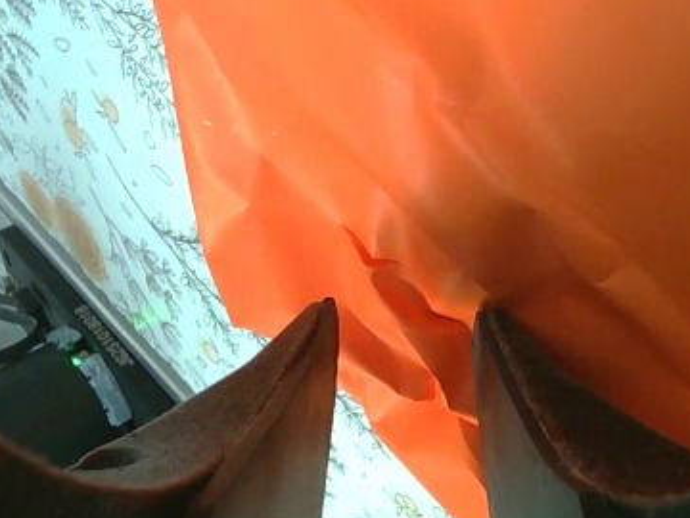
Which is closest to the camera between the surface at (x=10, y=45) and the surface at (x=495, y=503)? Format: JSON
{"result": "surface at (x=495, y=503)"}

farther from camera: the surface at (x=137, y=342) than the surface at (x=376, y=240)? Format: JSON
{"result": true}

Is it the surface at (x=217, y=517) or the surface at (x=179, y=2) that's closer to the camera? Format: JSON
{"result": "surface at (x=217, y=517)"}

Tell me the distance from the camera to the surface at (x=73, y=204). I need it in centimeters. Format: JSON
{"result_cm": 31.7}

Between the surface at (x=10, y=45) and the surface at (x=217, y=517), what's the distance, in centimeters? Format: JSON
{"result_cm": 27.3}

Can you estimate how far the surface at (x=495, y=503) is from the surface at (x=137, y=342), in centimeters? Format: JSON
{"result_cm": 24.2}

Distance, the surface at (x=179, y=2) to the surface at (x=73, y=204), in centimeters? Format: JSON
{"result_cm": 17.1}

